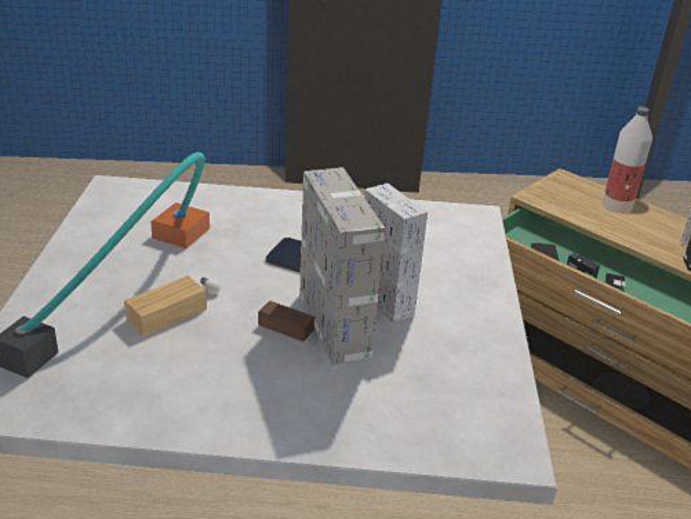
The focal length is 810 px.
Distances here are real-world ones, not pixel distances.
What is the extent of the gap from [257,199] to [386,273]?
0.386 metres

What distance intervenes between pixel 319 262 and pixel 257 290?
17.0 centimetres

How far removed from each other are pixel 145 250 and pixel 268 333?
284mm

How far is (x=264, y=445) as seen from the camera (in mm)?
946

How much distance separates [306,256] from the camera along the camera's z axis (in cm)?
112.3

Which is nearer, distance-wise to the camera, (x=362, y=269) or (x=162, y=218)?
(x=362, y=269)

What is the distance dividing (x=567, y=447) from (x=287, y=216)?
1293 mm

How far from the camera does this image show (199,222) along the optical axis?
50.94 inches

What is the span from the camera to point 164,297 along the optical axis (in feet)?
3.658

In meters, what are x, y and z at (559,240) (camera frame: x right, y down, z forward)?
(0.637, -0.056, 2.433)

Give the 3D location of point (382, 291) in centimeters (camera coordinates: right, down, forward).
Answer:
(5.3, 4.6, 115.3)

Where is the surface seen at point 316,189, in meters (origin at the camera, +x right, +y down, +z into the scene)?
(-0.037, -0.090, 1.042)

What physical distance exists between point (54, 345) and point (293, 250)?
398 millimetres

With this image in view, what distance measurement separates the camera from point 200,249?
4.210 feet

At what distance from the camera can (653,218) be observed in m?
2.389

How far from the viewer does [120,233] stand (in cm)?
105.7

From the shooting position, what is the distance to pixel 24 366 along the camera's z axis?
100.2 cm

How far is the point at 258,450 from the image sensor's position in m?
0.938

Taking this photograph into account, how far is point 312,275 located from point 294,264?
14.4 centimetres
